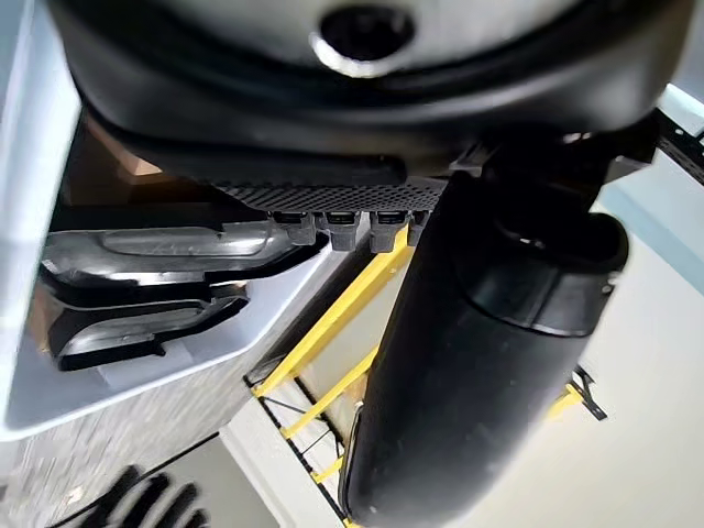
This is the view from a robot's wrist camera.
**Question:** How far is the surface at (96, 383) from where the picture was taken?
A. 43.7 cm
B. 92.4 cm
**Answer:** A

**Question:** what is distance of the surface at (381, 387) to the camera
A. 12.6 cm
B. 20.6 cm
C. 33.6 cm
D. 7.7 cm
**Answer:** D

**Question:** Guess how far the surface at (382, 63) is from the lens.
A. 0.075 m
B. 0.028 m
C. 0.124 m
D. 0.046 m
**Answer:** D

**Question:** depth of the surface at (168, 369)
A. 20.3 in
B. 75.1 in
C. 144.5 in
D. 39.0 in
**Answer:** A

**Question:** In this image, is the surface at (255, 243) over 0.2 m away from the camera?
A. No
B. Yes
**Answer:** B

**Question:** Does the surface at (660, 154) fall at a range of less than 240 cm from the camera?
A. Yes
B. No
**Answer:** A

